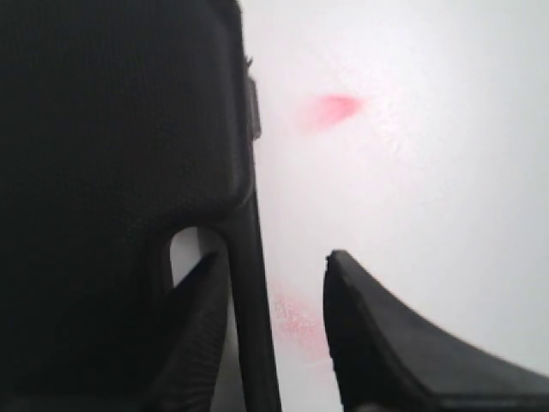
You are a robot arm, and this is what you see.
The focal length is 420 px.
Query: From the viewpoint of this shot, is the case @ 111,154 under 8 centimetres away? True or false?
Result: false
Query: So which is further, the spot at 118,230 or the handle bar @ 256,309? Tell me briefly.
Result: That's the handle bar @ 256,309.
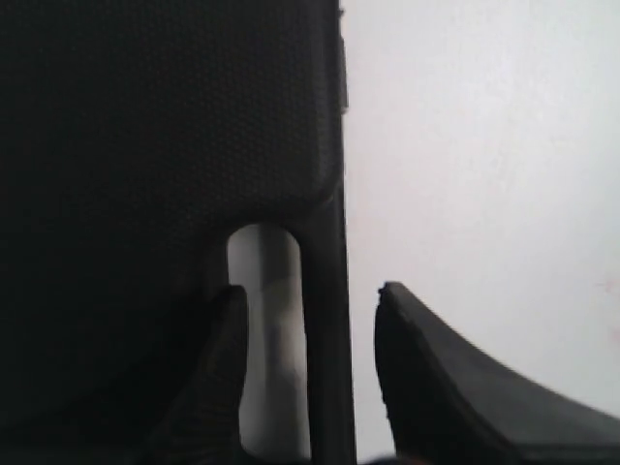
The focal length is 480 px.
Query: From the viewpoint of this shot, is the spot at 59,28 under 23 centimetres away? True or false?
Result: true
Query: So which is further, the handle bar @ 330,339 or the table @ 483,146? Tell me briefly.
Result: That's the table.
